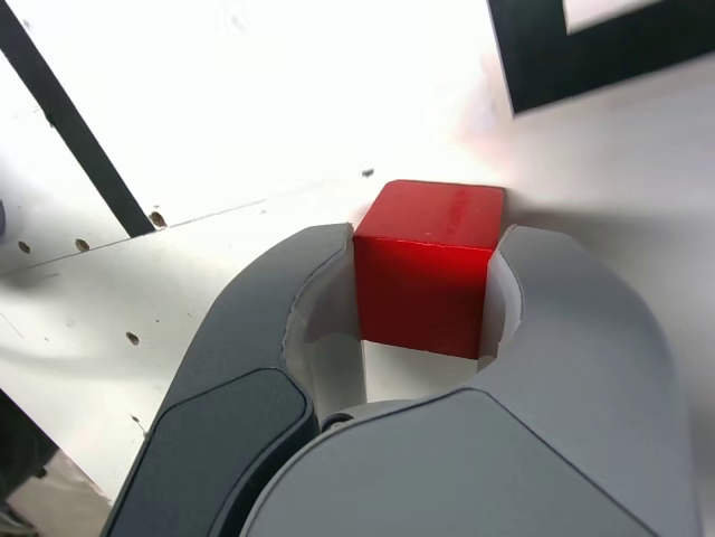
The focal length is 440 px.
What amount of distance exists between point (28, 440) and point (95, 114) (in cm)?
70.5

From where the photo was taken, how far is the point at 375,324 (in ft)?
0.435

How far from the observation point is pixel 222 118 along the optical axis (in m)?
0.167

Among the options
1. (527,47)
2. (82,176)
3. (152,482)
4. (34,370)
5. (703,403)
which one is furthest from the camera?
(34,370)

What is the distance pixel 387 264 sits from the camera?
12.1 centimetres

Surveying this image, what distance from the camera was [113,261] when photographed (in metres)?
0.237

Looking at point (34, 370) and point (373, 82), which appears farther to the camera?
point (34, 370)

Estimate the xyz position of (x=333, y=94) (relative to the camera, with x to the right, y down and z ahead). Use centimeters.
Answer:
(-0.7, -5.9, 14.8)

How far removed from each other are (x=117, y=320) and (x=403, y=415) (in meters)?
0.257

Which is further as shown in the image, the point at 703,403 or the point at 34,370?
the point at 34,370

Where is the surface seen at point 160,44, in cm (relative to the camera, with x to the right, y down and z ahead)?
(-7.1, -8.3, 15.9)

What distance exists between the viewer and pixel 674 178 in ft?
0.419

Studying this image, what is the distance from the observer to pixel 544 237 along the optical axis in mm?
100

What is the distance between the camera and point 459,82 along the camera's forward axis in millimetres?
133

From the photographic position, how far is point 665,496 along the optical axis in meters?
0.049

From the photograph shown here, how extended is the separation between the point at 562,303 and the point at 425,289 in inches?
1.82

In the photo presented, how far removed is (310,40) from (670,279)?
0.143 metres

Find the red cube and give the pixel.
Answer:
[430, 269]
